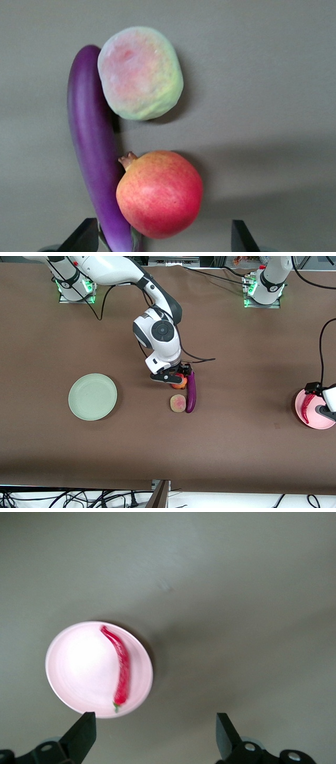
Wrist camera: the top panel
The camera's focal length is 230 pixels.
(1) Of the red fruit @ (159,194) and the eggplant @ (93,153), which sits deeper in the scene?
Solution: The eggplant
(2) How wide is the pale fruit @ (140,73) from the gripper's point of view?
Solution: 6 centimeters
